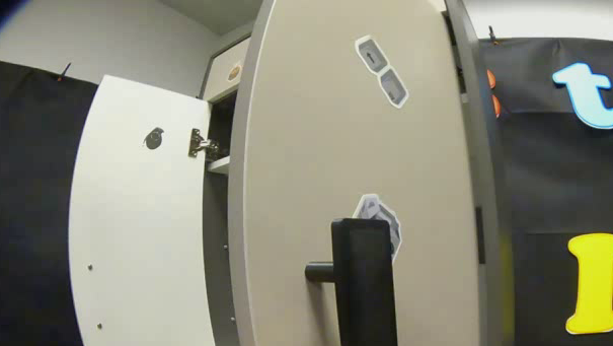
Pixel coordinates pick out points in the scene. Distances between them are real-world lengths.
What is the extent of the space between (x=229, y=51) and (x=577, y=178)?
2.871 ft

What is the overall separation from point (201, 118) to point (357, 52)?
48.0 cm

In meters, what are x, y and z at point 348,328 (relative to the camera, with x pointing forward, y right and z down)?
(0.106, 0.013, 0.065)

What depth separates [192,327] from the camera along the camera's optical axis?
476mm

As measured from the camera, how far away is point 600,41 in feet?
2.055

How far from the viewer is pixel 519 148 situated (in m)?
0.705

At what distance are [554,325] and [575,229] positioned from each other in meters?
0.288

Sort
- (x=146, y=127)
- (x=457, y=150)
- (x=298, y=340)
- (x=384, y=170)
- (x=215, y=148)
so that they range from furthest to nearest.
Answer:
(x=215, y=148), (x=146, y=127), (x=457, y=150), (x=384, y=170), (x=298, y=340)

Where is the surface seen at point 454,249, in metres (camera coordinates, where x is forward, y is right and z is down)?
(0.217, 0.111, 0.063)

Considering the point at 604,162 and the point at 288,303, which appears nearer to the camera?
the point at 288,303

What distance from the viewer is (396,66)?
22.3cm

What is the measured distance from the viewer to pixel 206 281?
538mm

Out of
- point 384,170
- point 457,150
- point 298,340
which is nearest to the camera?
point 298,340

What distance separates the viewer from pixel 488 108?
11.49 inches

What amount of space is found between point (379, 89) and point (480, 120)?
136 mm

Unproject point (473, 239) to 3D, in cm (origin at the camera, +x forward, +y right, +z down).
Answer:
(24.3, 14.2, 6.2)

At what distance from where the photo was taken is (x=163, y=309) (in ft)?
1.477

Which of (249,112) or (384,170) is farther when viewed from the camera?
(384,170)

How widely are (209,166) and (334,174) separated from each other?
500 millimetres

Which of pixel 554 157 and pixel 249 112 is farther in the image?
pixel 554 157

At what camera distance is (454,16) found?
1.061ft

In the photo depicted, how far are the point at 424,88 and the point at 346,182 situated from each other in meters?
0.137

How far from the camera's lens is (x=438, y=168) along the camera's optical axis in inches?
8.94
